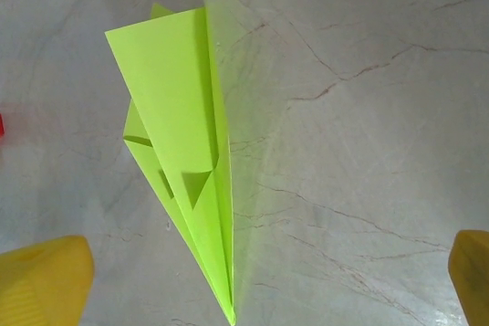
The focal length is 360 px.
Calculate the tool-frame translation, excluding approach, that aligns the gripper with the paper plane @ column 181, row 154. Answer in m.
left: 0.048 m, then down: 0.034 m

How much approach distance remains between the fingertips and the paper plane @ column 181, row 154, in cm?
10.3 cm

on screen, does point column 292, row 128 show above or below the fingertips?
above

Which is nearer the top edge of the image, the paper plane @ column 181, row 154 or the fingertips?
the paper plane @ column 181, row 154

